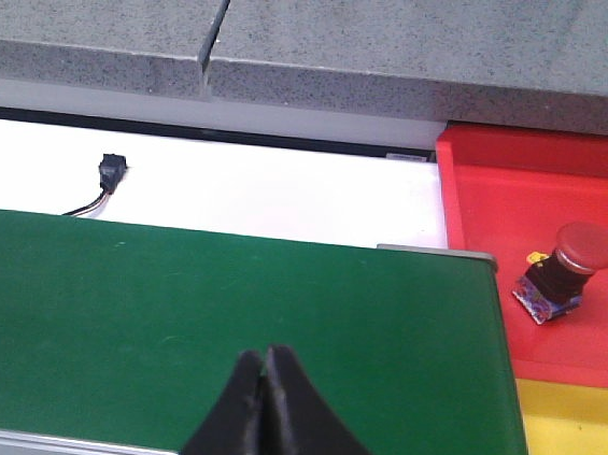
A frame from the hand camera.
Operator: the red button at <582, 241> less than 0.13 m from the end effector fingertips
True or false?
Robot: false
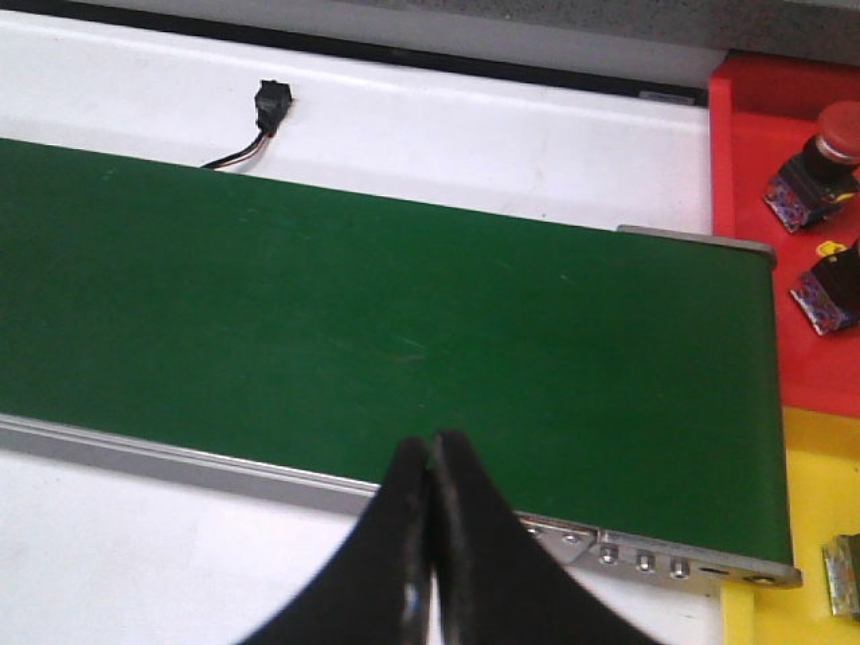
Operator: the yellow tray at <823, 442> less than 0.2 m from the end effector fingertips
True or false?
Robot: false
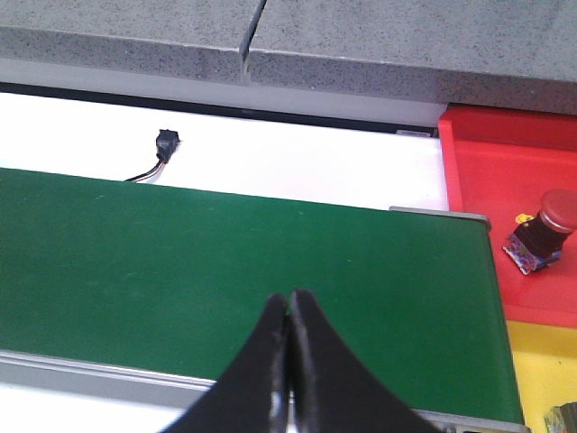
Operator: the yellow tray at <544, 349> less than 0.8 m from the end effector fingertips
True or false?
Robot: true
